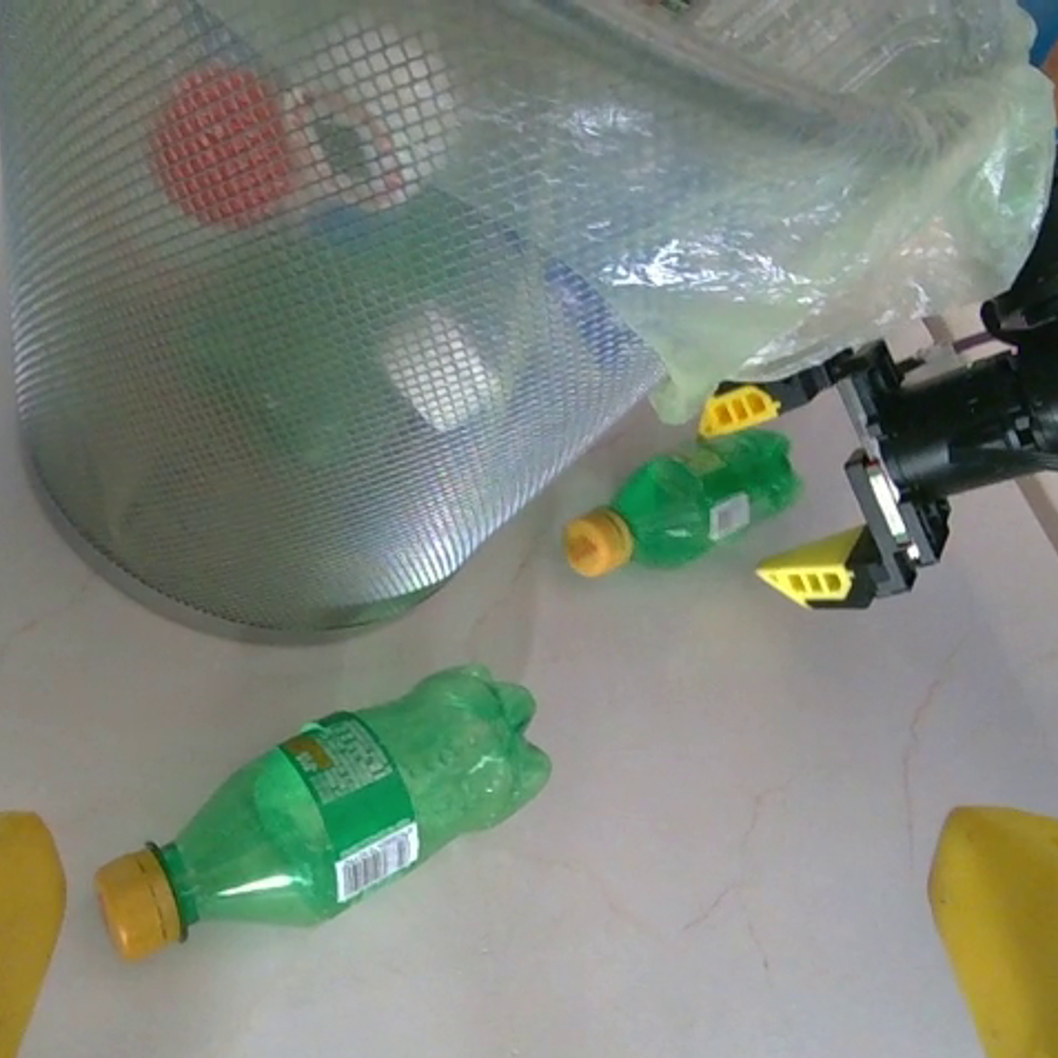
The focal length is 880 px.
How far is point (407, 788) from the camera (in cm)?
29.4
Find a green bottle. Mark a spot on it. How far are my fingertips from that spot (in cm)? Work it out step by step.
Where the fingertips would meet: pixel (495, 855), depth ≈ 9.4 cm
Green bottle: pixel (358, 799), depth ≈ 28.0 cm
Forward = object depth − fingertip depth = 28.0 − 9.4 = 18.6 cm
Right of the fingertips ≈ -4.1 cm
Down from the fingertips ≈ 5.1 cm
Straight-line distance = √(forward² + right² + down²) = √(18.6² + (-4.1)² + 5.1²) = 19.7 cm
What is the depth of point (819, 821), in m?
0.44
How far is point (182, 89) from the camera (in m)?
0.16
